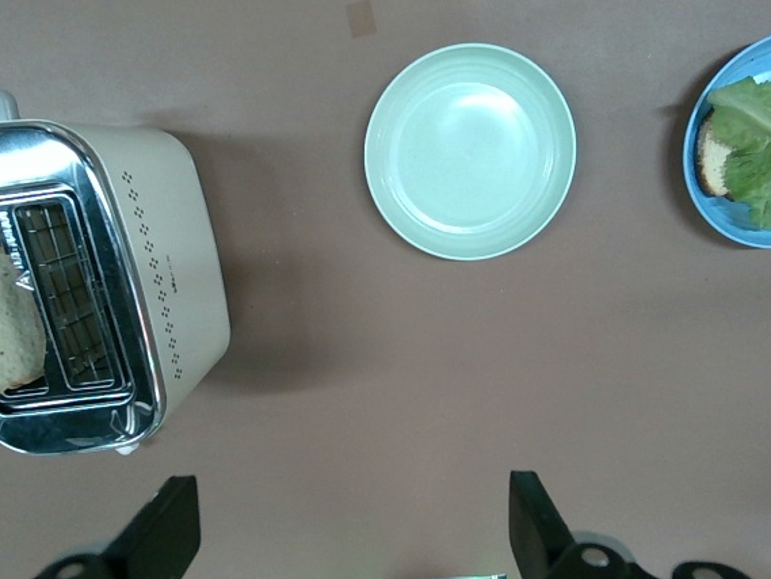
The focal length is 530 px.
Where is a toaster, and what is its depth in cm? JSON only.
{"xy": [95, 212], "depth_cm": 35.7}
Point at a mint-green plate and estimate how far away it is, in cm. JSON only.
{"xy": [472, 134], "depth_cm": 50.3}
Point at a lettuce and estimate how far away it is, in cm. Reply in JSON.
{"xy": [770, 128], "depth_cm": 46.5}
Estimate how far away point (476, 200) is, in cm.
51.9
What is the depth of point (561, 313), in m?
0.554
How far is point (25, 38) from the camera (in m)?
0.502
